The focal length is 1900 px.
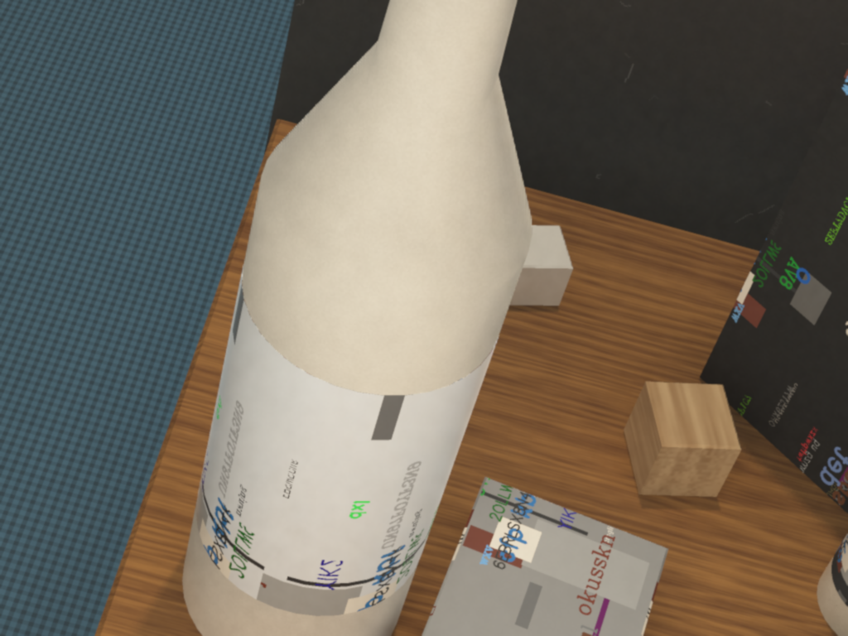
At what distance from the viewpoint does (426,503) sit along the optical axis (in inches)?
22.83

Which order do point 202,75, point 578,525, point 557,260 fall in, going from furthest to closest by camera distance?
point 202,75 → point 557,260 → point 578,525

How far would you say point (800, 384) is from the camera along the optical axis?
0.721 m

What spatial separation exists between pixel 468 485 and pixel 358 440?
17.0 cm

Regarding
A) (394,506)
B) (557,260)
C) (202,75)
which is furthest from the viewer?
(202,75)

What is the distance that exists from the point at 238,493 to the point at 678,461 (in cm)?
19.6

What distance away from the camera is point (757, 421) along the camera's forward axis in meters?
0.747

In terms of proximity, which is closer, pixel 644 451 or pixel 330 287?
pixel 330 287

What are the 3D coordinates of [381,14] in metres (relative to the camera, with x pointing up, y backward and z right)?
(0.138, -0.864, -0.019)

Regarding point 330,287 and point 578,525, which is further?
point 578,525

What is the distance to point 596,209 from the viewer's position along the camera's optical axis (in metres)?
0.817

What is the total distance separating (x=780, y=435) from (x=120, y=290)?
102.2 centimetres

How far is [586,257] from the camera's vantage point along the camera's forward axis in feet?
2.611

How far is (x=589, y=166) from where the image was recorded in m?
0.906

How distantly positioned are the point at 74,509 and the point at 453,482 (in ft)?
2.833

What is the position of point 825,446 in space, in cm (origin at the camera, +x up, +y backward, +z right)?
(-4.9, -72.4, 15.3)

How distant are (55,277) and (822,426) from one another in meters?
1.063

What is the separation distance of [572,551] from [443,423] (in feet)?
0.443

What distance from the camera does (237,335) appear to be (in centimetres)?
54.6

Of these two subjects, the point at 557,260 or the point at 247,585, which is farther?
the point at 557,260

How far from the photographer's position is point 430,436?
21.47 inches

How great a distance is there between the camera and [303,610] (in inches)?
23.60

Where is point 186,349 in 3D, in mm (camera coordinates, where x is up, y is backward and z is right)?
(-27, -1645, -205)
